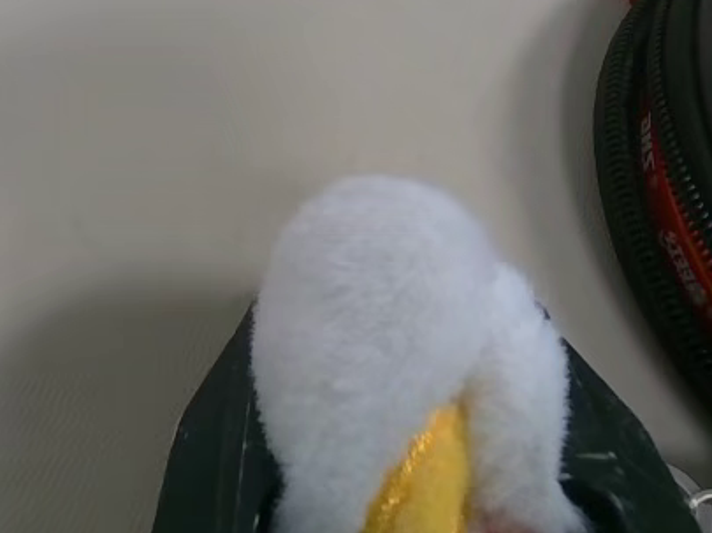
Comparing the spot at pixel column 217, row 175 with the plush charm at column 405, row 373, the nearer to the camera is the plush charm at column 405, row 373.
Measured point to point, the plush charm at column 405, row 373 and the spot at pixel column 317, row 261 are 0.5 inches apart.
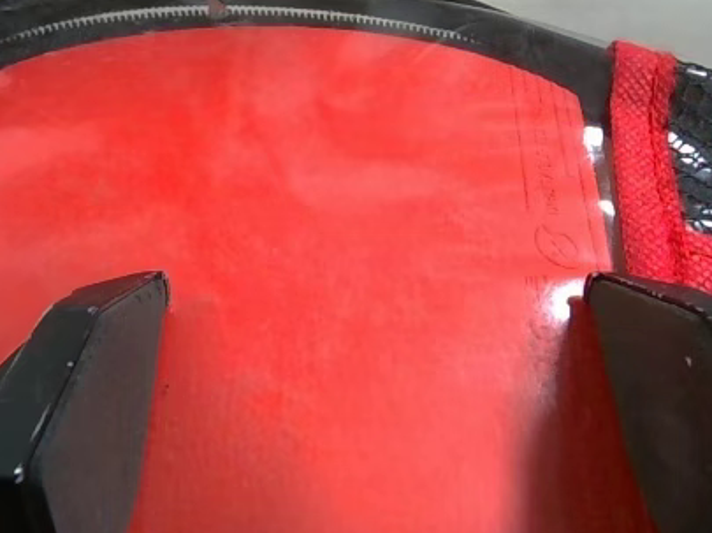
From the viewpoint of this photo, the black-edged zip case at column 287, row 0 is 5.8 inches away.
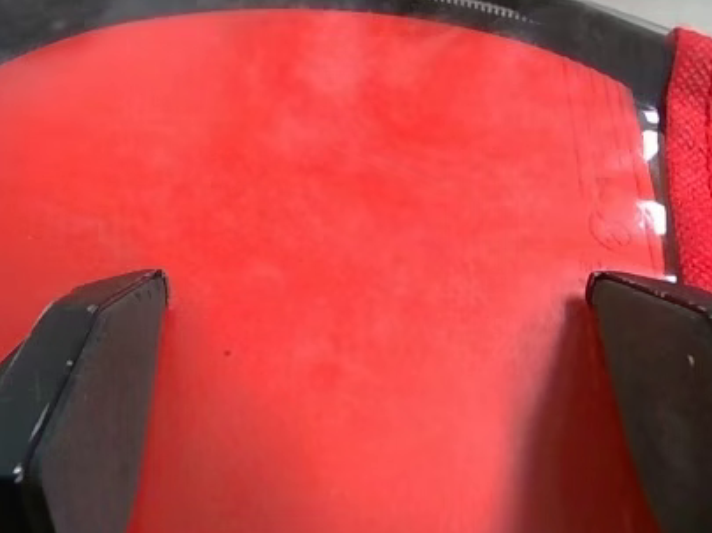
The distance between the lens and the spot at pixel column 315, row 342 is 4.1 inches.
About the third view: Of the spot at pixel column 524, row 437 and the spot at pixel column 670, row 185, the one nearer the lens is the spot at pixel column 524, row 437.
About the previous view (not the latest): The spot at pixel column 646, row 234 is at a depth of 4.6 inches.
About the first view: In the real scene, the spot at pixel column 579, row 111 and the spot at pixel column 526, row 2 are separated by 1.2 inches, point to point.
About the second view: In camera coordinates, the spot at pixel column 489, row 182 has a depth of 4.8 inches.
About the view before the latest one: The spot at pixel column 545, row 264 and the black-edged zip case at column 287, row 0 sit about 3.2 inches from each other.
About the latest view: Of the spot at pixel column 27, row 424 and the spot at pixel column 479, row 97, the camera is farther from the spot at pixel column 479, row 97.
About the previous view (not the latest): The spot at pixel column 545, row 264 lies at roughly 4.4 inches from the camera.
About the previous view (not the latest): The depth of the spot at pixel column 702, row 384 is 3.0 inches.
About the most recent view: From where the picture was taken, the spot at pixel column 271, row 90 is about 5.1 inches away.
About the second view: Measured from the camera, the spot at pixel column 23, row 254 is 4.4 inches away.
